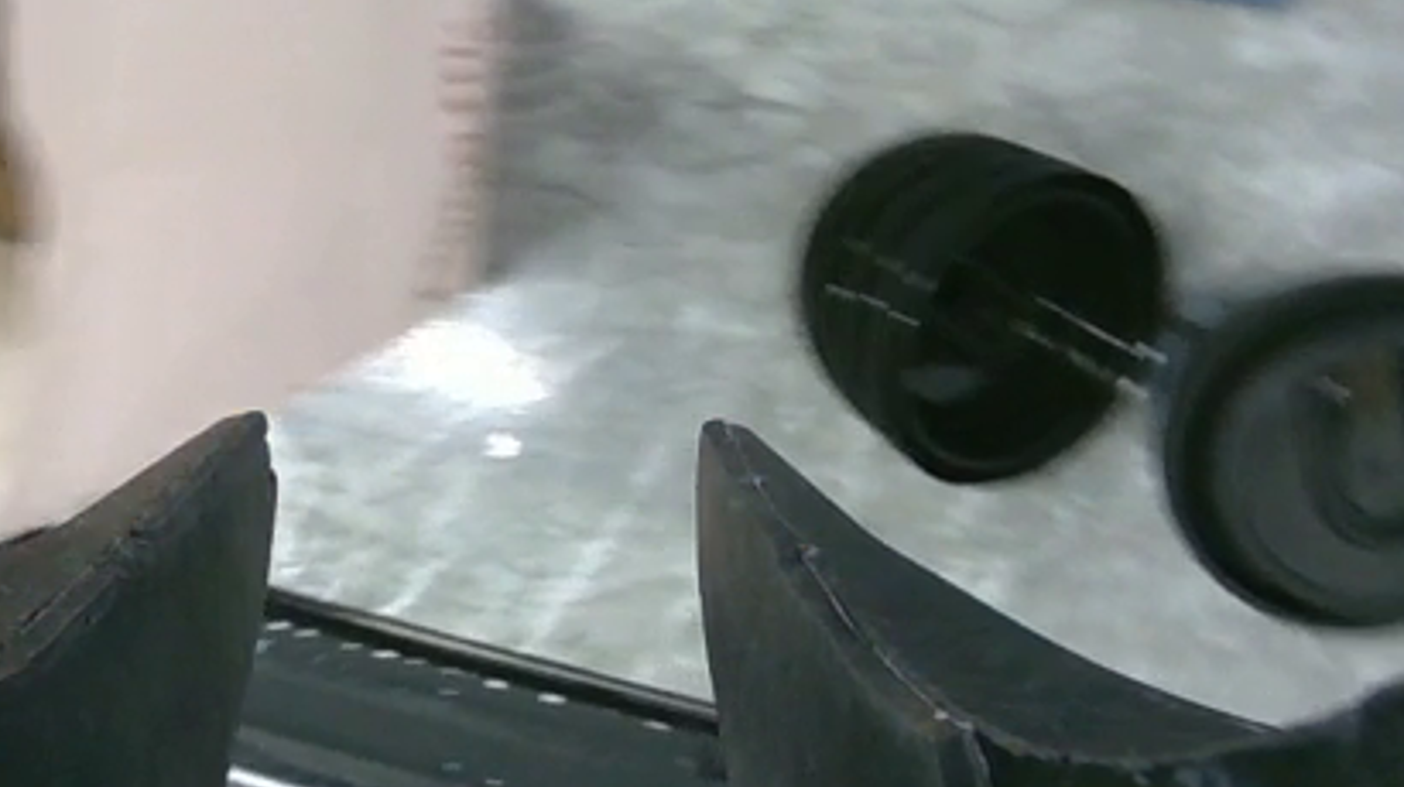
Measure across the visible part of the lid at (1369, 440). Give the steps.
Actual size ≈ 8.1 cm
Edge pixels: (1369, 275), (1369, 624)
Apparent size = 624 - 275 = 349 px
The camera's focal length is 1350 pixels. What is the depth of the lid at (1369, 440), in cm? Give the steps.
Distance = focal length · actual size / apparent size = 1350 · 8.1 / 349 = 31.3 cm
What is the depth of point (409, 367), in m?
0.469
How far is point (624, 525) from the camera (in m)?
0.458
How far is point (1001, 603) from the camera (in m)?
0.433
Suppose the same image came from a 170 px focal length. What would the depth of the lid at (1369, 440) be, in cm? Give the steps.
Distance = focal length · actual size / apparent size = 170 · 8.1 / 349 = 3.9 cm
